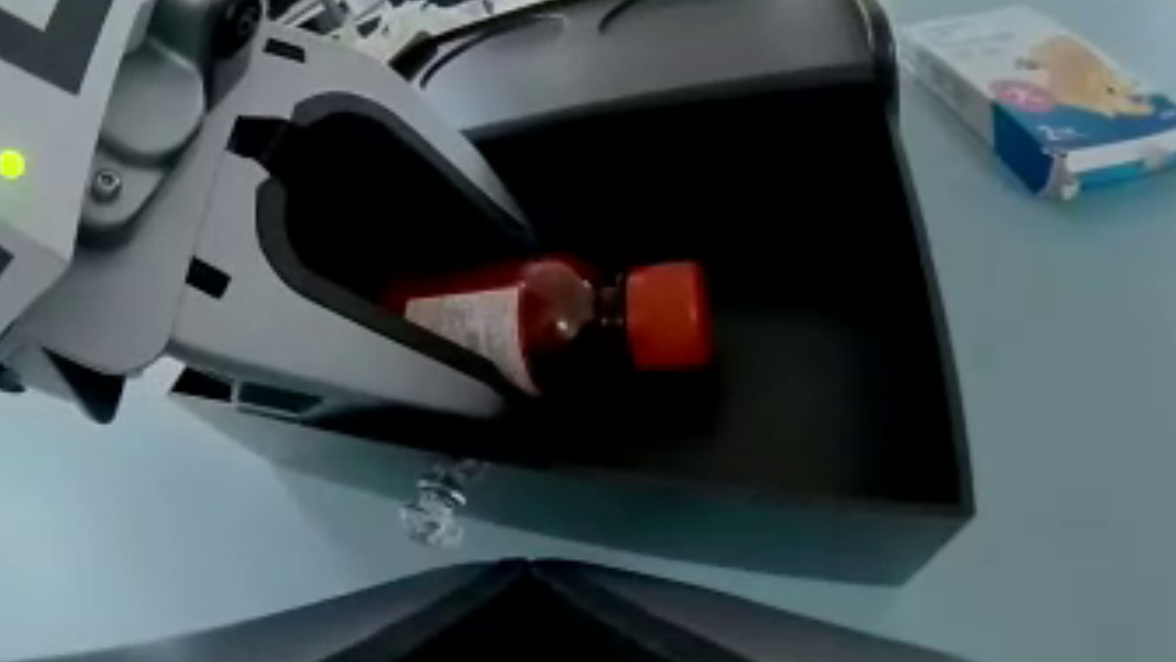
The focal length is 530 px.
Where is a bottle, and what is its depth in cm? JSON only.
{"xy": [544, 320], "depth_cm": 14.7}
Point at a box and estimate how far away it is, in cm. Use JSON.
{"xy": [1013, 85], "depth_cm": 17.6}
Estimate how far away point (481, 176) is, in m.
0.17
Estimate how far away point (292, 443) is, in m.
0.16
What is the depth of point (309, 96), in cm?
13.3
